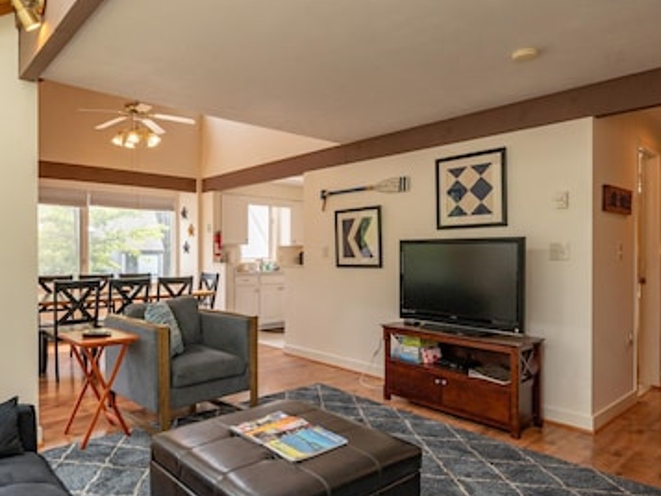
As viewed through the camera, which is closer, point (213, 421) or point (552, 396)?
point (213, 421)

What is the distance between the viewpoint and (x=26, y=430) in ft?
6.35

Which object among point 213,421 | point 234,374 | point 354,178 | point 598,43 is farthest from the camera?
point 354,178

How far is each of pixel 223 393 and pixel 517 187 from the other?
2.69m

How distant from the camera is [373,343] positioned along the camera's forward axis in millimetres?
4896

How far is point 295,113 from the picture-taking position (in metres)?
4.04

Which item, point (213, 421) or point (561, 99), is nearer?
point (213, 421)

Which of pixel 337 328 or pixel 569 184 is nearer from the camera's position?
pixel 569 184

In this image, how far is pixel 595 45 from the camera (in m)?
2.92

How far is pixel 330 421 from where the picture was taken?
2239mm

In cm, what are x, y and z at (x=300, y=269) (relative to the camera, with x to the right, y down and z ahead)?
(-38, 26, 575)

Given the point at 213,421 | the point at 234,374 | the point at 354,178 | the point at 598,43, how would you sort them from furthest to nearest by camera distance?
the point at 354,178 > the point at 234,374 > the point at 598,43 > the point at 213,421

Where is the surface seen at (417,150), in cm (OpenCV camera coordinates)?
(74, -86, 455)

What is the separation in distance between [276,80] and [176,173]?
399 centimetres

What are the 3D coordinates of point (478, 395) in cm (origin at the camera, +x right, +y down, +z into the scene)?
(101, 104, 355)

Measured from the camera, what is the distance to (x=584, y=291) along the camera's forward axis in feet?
11.8

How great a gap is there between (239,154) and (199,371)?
12.3 ft

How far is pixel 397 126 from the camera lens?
14.8 feet

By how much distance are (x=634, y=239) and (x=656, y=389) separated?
58.3 inches

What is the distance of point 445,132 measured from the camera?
433cm

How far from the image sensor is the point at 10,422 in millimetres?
1861

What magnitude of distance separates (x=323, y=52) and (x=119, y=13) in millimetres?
1111

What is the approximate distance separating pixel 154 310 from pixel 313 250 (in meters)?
2.30
